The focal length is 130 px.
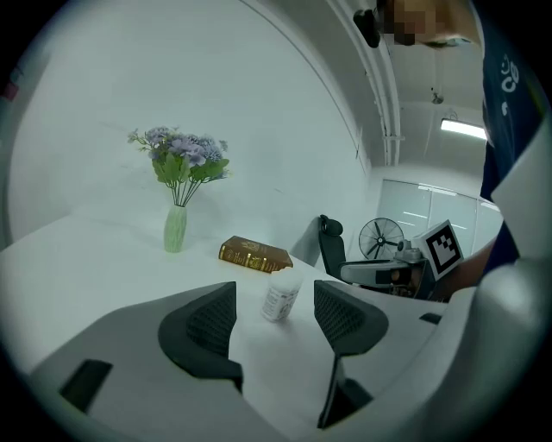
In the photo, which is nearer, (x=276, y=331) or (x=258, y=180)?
(x=276, y=331)

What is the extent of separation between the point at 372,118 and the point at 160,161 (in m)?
3.28

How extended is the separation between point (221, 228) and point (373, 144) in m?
3.79

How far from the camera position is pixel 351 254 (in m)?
2.63

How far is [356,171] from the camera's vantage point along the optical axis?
1.79 m

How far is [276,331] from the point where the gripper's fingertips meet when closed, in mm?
147

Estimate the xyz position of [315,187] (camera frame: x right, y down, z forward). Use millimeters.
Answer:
(315, -264, 1036)

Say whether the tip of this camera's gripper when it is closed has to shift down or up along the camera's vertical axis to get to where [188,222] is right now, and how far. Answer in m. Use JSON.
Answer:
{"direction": "up", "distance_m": 0.043}

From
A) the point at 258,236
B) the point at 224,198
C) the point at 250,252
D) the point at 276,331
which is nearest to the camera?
the point at 276,331

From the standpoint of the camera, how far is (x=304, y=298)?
0.985 feet

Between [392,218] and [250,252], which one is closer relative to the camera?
[250,252]

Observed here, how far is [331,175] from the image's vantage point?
1204mm

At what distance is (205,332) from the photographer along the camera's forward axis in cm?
5.1

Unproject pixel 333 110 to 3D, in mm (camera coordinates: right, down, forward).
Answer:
(567, -1098, 1027)

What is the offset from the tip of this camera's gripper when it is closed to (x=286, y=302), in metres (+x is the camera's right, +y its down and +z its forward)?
(0.008, 0.084, 0.083)

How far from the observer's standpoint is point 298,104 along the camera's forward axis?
710mm

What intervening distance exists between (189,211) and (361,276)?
0.56 metres

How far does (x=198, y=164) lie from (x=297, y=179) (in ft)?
2.28

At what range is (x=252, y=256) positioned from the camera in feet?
1.23

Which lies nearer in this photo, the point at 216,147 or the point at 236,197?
the point at 216,147

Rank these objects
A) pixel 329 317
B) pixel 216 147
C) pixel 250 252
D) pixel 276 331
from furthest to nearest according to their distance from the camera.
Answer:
pixel 250 252, pixel 216 147, pixel 276 331, pixel 329 317

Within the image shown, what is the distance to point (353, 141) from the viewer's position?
4.968 ft

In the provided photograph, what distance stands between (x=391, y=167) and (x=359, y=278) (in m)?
3.72

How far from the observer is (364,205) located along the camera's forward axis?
2.67 meters

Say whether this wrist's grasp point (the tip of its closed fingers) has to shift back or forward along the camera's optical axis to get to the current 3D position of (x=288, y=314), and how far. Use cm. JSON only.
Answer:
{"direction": "forward", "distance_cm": 10.8}

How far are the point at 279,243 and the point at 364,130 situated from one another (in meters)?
2.66

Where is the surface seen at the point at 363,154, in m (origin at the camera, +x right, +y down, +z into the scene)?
(1.592, -1.195, 2.000)
